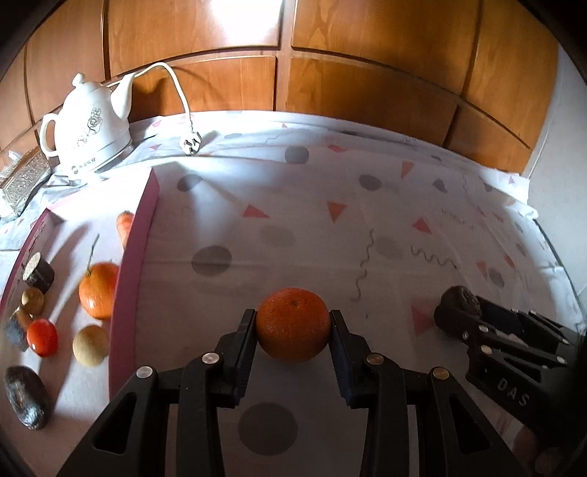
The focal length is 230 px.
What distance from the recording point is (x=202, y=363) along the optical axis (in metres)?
0.071

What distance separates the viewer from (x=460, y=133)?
0.354m

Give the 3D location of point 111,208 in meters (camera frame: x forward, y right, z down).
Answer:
(0.190, -0.201, -0.053)

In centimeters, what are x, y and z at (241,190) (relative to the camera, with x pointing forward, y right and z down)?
(22.2, -5.2, -6.8)

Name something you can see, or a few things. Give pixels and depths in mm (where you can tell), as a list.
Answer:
- pink-walled tray (126,293): 113 mm
- dark cut cylinder (38,274)
- white kettle (86,141)
- plug (190,143): 276 mm
- red tomato (42,338)
- pale round fruit (90,345)

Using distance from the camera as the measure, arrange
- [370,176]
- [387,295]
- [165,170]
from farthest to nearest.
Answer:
[370,176] → [165,170] → [387,295]

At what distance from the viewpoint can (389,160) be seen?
27.4 cm

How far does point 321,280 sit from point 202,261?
0.291ft

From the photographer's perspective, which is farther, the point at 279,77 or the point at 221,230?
the point at 279,77

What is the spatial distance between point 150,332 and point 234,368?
8.3cm

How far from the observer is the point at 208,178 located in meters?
0.229

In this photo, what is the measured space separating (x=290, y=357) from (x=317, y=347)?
1.4cm

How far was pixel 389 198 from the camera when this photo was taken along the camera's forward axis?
24.8 cm

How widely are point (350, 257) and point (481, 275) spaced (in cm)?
16.2

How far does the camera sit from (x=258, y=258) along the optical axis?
16.7 cm

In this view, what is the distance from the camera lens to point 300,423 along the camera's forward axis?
3.79 inches

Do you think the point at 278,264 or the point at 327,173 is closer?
the point at 278,264

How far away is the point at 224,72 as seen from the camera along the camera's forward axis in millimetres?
293
